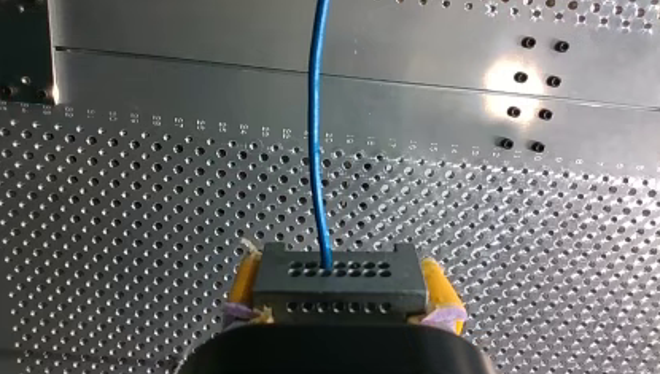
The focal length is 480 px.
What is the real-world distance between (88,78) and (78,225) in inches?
5.64

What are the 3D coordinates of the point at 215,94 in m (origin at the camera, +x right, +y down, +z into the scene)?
(-0.104, -0.084, 0.440)

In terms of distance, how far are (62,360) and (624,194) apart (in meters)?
0.61

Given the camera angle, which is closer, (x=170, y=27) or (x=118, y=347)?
(x=170, y=27)

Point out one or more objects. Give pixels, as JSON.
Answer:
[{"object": "connector", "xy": [337, 279]}]

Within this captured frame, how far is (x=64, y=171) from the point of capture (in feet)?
1.51

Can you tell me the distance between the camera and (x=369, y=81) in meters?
0.44

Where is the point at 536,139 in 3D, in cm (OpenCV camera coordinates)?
(19.4, -4.5, 45.1)

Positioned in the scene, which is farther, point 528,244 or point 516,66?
point 528,244

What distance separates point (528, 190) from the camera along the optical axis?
0.47 m

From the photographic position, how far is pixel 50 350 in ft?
1.69

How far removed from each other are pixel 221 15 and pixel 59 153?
0.660 feet

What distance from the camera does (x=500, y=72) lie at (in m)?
0.43

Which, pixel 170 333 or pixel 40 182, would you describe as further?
pixel 170 333

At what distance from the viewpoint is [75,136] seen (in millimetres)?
450

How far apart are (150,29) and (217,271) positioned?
236 mm

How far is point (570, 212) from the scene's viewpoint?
0.47m

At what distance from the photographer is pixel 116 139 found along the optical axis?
1.480 feet
